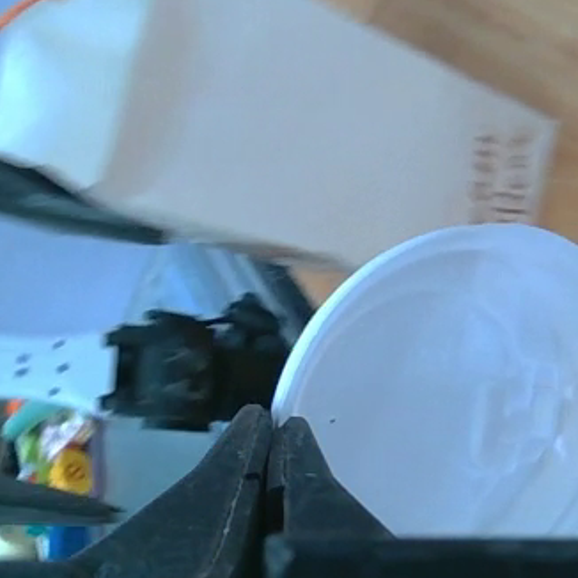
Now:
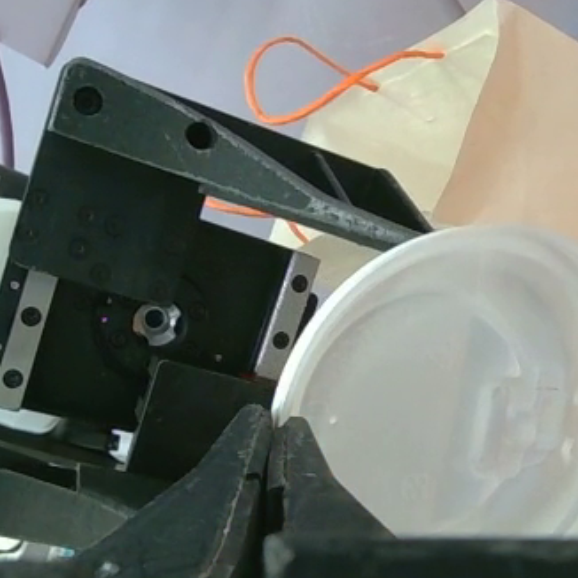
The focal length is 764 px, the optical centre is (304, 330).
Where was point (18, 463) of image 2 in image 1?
moved
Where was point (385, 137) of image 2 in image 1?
[62, 75]
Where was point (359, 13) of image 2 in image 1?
out of view
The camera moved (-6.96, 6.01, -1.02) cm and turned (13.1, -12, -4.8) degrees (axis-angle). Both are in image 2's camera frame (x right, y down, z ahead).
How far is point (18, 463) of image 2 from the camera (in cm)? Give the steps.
In image 1: it moved, so can't triangulate
Estimated depth ≈ 22.0 cm
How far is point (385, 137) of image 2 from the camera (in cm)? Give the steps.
In image 1: (62, 75)
Lens distortion: small
With the camera's turn undone = (62, 75) rotated by (-13.1, 12, 4.8) degrees = (250, 254)
Shift in x = 250 − 385 = -135 px
Pixels from centre = 250 − 304 = -54 px
Depth = (focal length × move right − pixels from centre × move ahead) ÷ shift = (764 × (-6.96) − (-54) × (-1.02)) ÷ (-135) = (-5317.44 − 55.08) ÷ (-135) = -5372.52 ÷ (-135) = 39.8 cm
